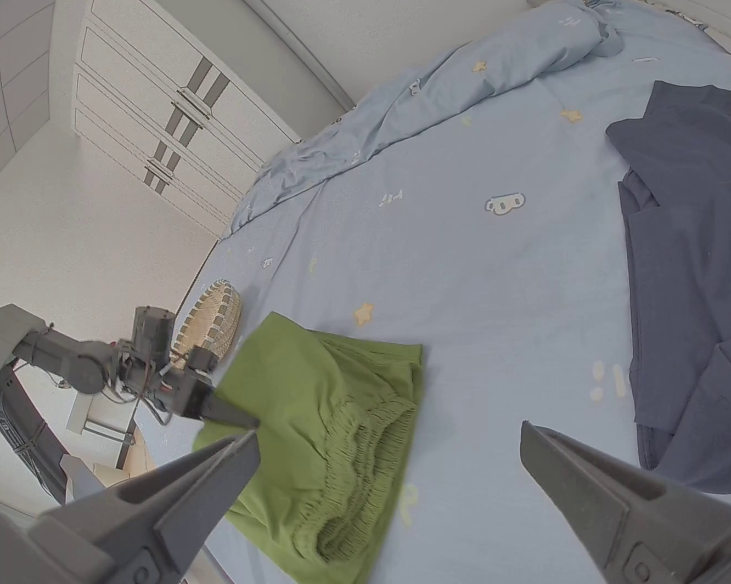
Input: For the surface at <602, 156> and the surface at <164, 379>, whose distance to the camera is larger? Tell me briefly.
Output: Looks like the surface at <164, 379>.
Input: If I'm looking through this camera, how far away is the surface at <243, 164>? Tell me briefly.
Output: 159 cm, roughly.
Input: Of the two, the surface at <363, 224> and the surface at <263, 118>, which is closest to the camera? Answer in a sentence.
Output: The surface at <363, 224> is closest.
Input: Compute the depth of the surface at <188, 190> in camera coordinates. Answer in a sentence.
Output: The surface at <188, 190> sits about 193 cm away.
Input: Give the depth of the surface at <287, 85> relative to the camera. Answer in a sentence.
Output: The depth is 129 cm.
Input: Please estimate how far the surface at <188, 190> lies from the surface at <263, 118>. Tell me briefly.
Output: About 107 cm.
